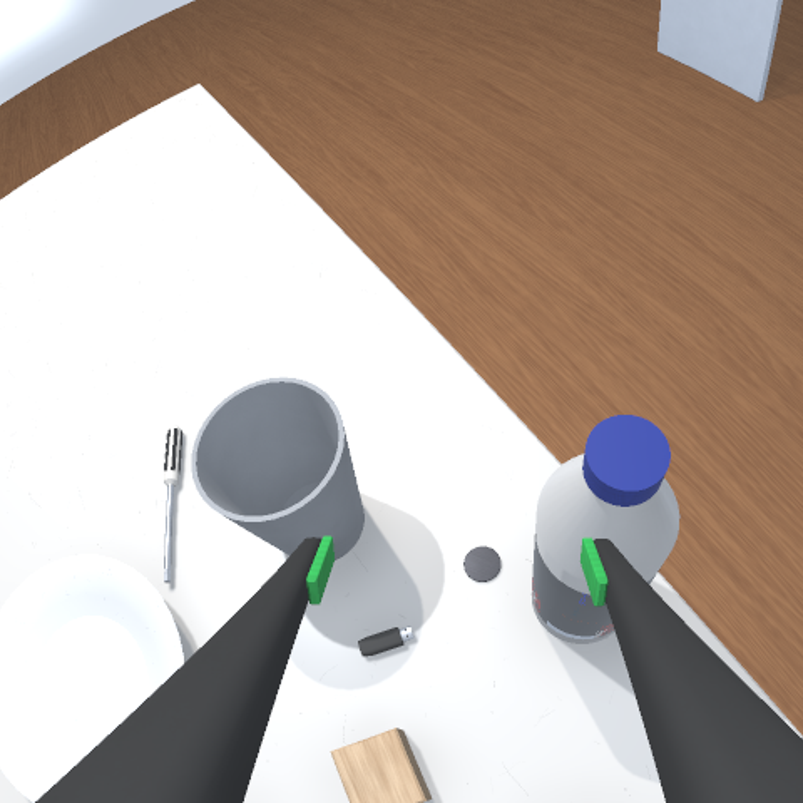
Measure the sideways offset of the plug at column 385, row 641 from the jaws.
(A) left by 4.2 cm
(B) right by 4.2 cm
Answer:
(A)
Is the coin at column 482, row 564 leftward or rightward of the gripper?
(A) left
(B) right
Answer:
(B)
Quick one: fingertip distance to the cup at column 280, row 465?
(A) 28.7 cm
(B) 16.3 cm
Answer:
(A)
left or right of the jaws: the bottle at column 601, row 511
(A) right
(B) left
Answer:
(A)
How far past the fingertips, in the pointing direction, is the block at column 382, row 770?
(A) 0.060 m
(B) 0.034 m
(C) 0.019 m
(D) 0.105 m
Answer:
(D)
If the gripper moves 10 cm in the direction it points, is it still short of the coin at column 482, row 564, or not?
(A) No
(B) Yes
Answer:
(B)
